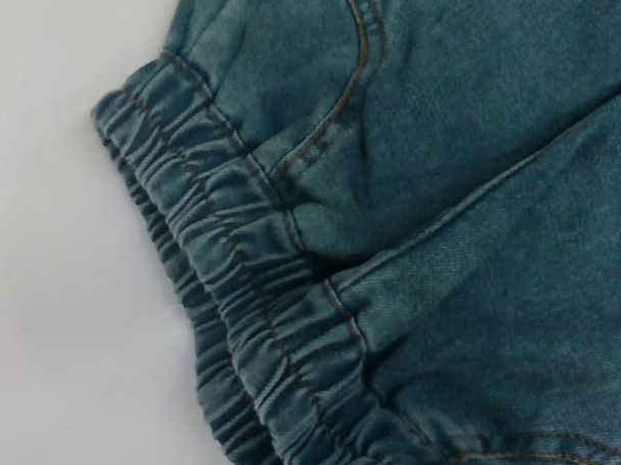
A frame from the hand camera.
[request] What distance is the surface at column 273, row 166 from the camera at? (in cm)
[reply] around 20.9 cm
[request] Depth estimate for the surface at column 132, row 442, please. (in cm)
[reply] around 21.0 cm
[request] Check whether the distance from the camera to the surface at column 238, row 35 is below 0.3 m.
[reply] yes
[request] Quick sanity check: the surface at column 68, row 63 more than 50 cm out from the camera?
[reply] no
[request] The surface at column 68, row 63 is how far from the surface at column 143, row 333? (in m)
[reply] around 0.123 m
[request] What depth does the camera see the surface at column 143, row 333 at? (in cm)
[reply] around 21.4 cm
